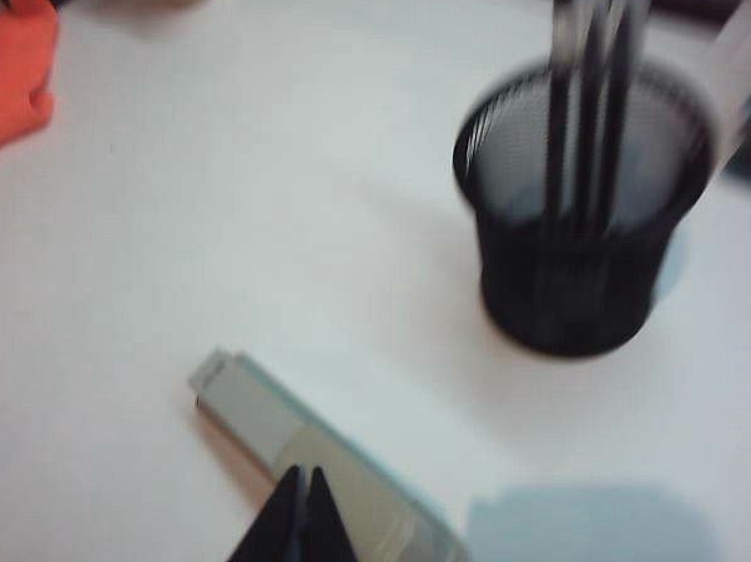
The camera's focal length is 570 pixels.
Prompt: By how much should the gripper move forward to bring its tips level with the stapler at 308,442, in m?
Response: 0.098 m

